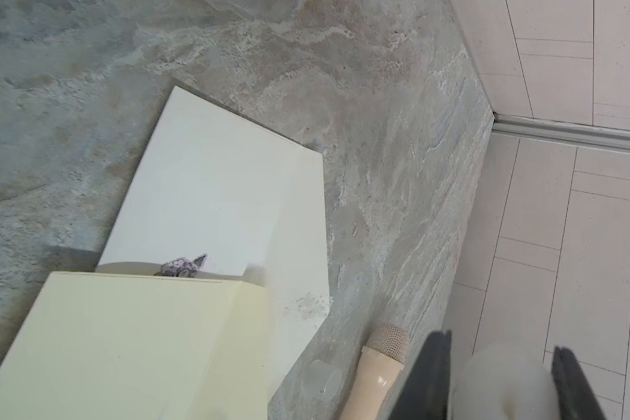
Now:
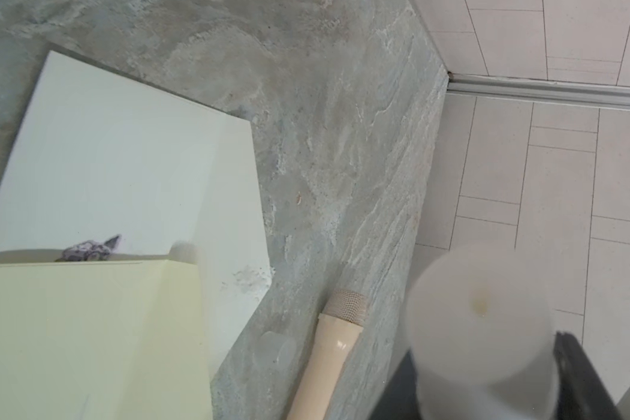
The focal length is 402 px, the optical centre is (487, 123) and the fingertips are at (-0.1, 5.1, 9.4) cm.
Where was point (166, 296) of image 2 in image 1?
[237, 316]
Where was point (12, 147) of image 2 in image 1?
[136, 169]
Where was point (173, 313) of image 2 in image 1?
[242, 334]
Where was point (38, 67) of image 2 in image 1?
[164, 100]
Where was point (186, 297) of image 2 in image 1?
[253, 319]
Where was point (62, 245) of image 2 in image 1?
[161, 260]
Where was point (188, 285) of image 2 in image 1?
[256, 308]
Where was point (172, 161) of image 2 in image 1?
[255, 188]
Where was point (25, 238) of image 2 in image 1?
[136, 251]
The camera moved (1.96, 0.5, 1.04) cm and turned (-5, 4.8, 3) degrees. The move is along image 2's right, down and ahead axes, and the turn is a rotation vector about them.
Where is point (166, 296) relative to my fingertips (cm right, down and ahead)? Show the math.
Match in image 1: (237, 316)
Lens distortion: small
Corrected for the turn = (237, 316) rotated by (5, -4.8, -3) degrees = (209, 297)
Shift in x = 209 - 166 = 43 px
Pixels from centre = 209 - 487 = -278 px
Depth = (focal length × move right - pixels from centre × move ahead) / shift = (402 × 1.96 - (-278) × 1.04) / 43 = (787.92 - (-289.12)) / 43 = 1077.04 / 43 = 25.0 cm
Right of the camera ≈ -19.9 cm
Down from the camera ≈ 10.0 cm
Offset = (right, down, depth) - fingertips = (-19.9, 10.0, 25.0) - (-0.1, 5.1, 9.4) = (-19.8, 4.9, 15.6) cm
Between the fingers? no
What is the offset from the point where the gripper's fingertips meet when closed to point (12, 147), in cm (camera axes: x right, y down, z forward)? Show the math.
Match in image 1: (136, 169)
Lens distortion: small
Corrected for the turn = (136, 169) rotated by (5, -4.8, -3) degrees = (78, 157)
Shift in x = 78 - 12 = 66 px
Pixels from centre = 78 - 487 = -409 px
Depth = (focal length × move right - pixels from centre × move ahead) / shift = (402 × 1.96 - (-409) × 1.04) / 66 = (787.92 - (-425.36)) / 66 = 1213.28 / 66 = 18.4 cm
Right of the camera ≈ -21.8 cm
Down from the camera ≈ 0.9 cm
Offset = (right, down, depth) - fingertips = (-21.8, 0.9, 18.4) - (-0.1, 5.1, 9.4) = (-21.7, -4.2, 9.0) cm
Between the fingers? no
